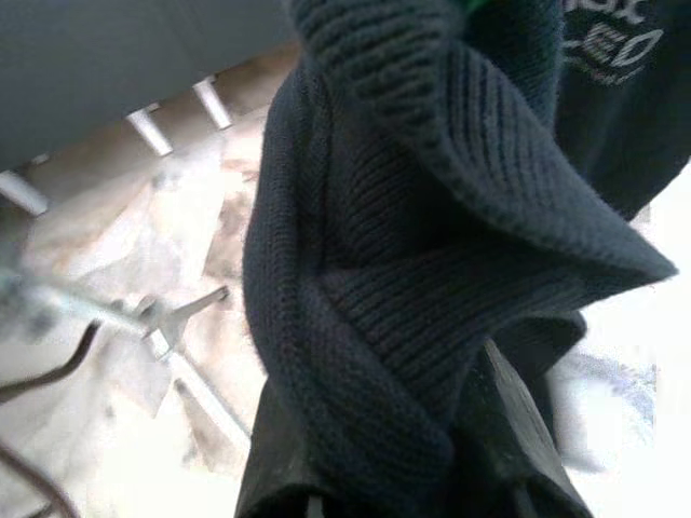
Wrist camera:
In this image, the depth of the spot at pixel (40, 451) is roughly 33.0 inches.
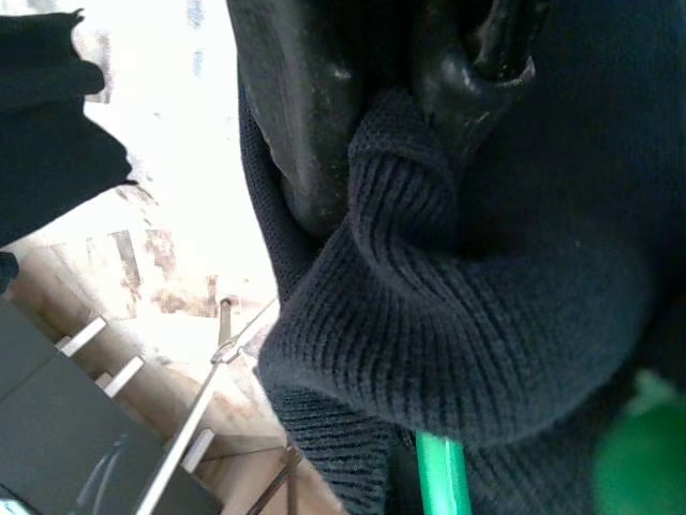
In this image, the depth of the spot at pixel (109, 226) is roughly 45.8 inches.
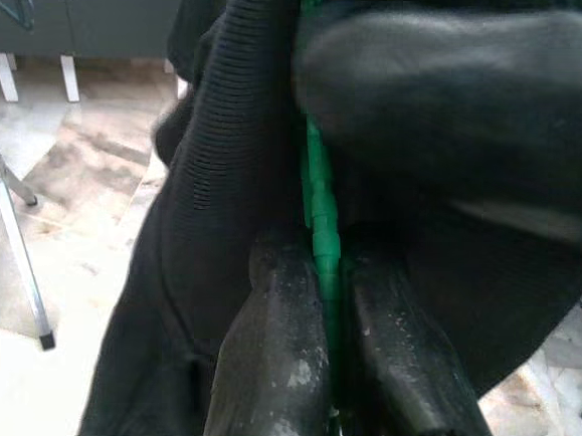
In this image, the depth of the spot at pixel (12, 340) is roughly 30.7 inches.
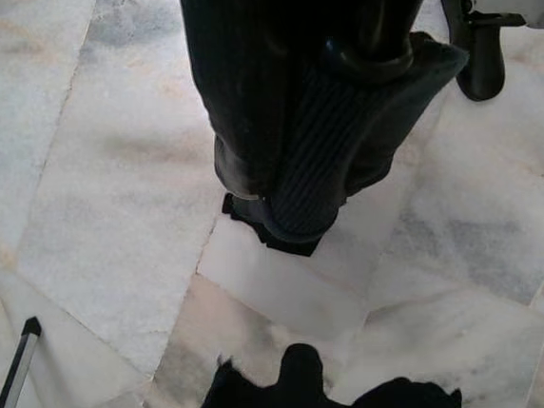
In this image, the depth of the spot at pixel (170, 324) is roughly 24.4 inches.
